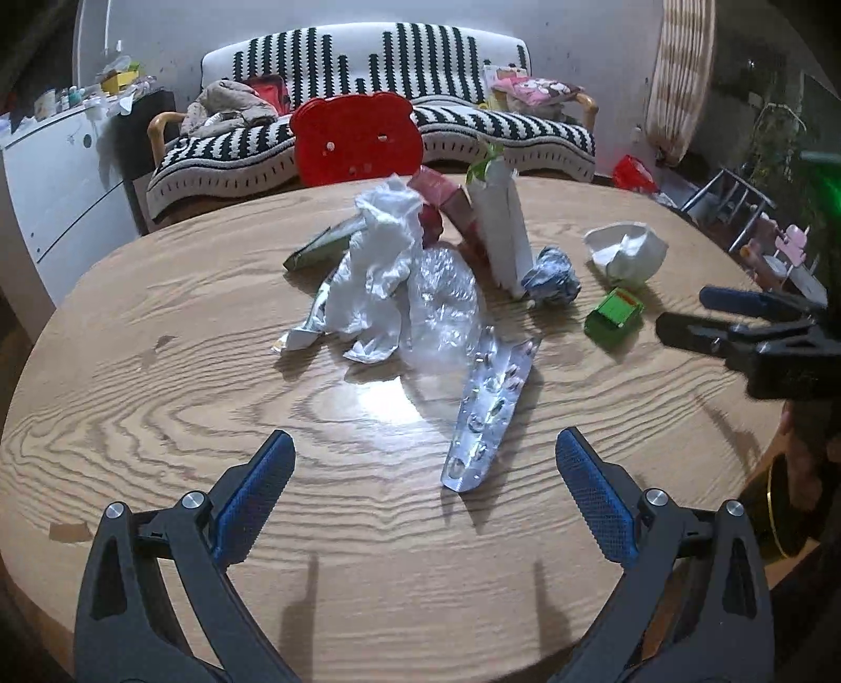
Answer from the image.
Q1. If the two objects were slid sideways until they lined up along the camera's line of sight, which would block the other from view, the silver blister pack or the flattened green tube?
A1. the silver blister pack

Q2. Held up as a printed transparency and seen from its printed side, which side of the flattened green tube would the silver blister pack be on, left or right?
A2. right

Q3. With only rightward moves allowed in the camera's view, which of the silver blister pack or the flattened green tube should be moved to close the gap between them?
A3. the flattened green tube

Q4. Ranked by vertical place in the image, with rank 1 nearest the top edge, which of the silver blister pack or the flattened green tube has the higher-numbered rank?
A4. the silver blister pack

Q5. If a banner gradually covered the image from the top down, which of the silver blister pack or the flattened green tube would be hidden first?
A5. the flattened green tube

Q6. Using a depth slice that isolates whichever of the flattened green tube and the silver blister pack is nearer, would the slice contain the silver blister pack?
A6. yes

